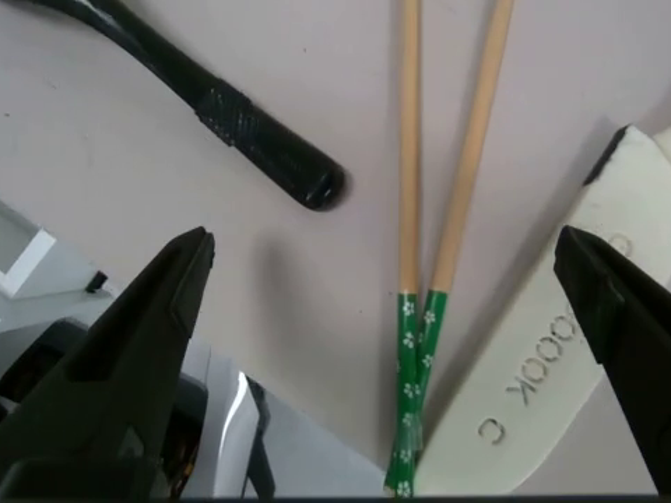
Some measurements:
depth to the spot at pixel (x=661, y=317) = 3.3in
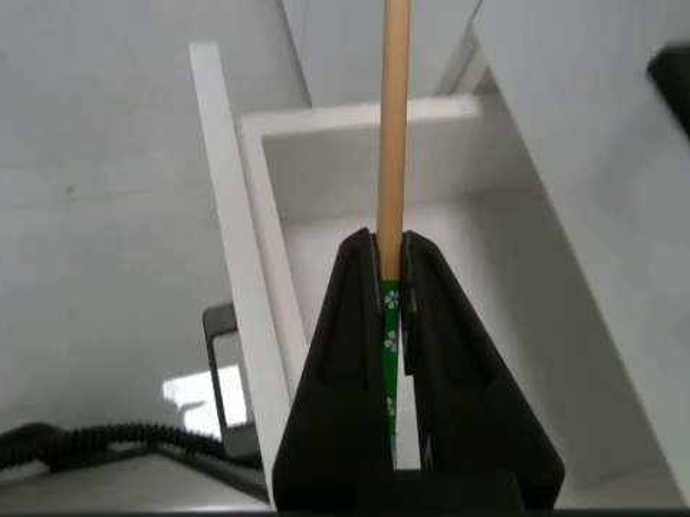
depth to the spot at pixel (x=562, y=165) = 10.8in
